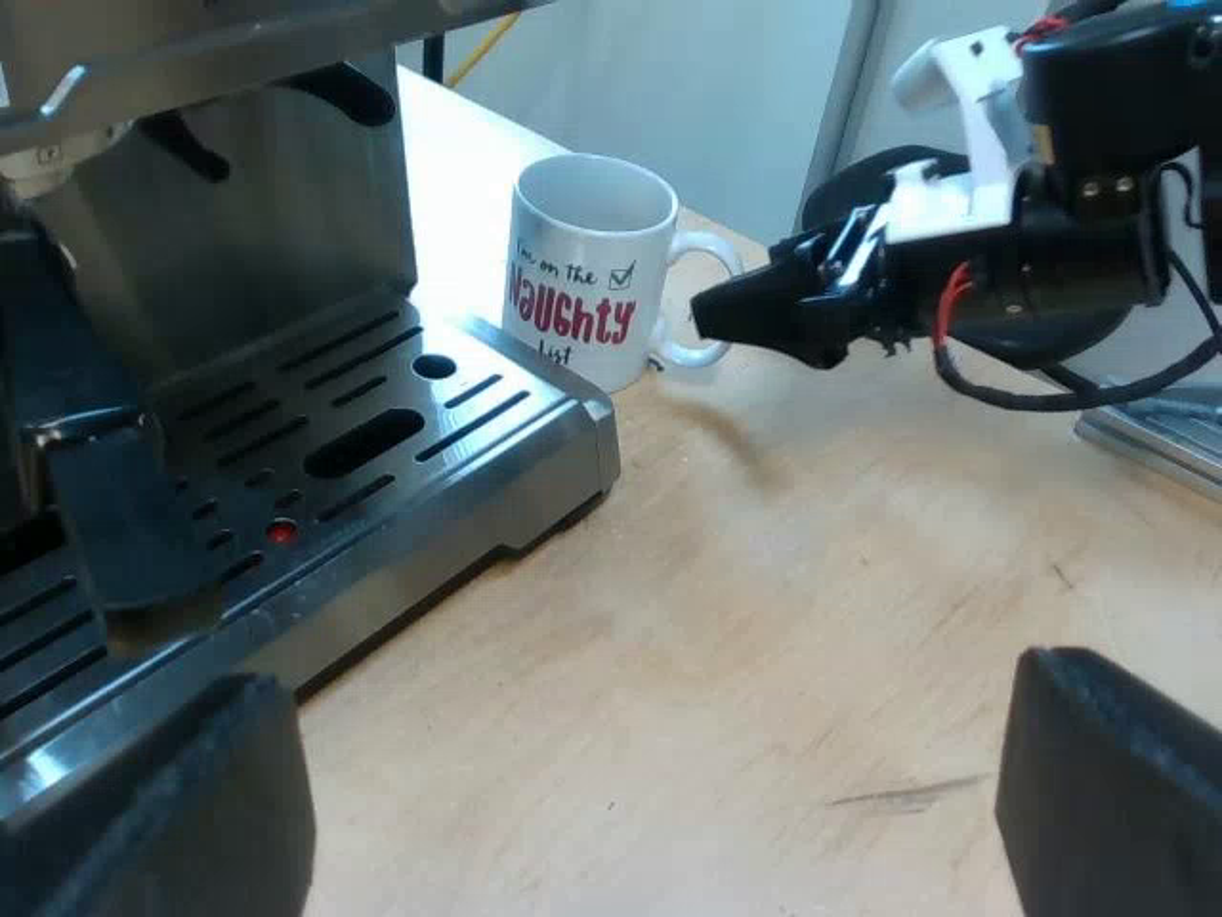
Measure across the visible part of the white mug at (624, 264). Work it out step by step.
Physical span: about 11.5 cm
Opposite edges: (613, 391), (633, 164)
Span in pixels = sqrt((633 - 613)^2 + (391 - 164)^2) = 228 px
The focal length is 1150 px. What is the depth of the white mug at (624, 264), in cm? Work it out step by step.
Distance = focal length * physical span / span in pixels = 1150 * 11.5 / 228 = 58.0 cm
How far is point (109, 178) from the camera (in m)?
0.389
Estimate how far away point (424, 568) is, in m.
0.432
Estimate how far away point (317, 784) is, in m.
0.400
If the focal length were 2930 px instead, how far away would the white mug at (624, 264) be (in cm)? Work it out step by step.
Distance = focal length * physical span / span in pixels = 2930 * 11.5 / 228 = 147.8 cm
